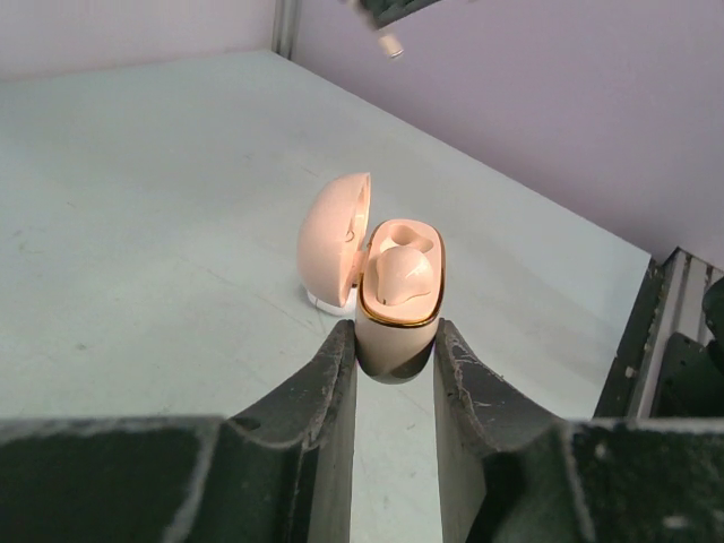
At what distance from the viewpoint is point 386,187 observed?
23.46 inches

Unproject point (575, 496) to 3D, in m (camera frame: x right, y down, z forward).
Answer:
(0.016, 0.017, 0.036)

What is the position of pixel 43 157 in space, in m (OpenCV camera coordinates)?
(-0.302, -0.109, 0.491)

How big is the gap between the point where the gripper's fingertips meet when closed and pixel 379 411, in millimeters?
221

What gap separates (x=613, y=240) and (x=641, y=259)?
44mm

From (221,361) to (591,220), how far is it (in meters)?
0.571

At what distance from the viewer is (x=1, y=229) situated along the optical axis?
41.2cm

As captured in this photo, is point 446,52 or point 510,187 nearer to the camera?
point 510,187

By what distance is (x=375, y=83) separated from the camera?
811mm

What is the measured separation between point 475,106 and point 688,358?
0.459 meters

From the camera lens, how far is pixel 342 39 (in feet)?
2.667

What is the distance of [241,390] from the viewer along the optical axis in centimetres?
34.3

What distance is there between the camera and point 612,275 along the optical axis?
559mm

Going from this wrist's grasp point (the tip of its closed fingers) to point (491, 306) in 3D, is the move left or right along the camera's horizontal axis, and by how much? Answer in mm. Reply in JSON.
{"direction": "right", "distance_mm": 116}

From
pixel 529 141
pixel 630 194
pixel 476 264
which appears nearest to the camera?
pixel 476 264

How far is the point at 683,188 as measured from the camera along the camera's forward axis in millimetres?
604

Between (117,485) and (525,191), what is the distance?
2.291 feet

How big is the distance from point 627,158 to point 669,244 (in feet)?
0.449

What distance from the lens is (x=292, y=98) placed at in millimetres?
723

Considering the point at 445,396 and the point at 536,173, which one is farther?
the point at 536,173

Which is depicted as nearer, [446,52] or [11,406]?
[11,406]

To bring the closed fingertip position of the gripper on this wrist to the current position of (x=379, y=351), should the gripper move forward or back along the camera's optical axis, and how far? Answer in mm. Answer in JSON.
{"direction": "back", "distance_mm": 23}

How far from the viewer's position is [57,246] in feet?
1.346

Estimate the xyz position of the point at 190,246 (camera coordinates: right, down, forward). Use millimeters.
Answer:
(-149, -22, 444)

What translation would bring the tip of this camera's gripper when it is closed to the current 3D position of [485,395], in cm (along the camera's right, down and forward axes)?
(1.1, 0.5, -6.2)

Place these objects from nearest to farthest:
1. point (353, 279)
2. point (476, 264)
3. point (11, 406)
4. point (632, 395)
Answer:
point (353, 279)
point (11, 406)
point (632, 395)
point (476, 264)

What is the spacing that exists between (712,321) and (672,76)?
0.362m
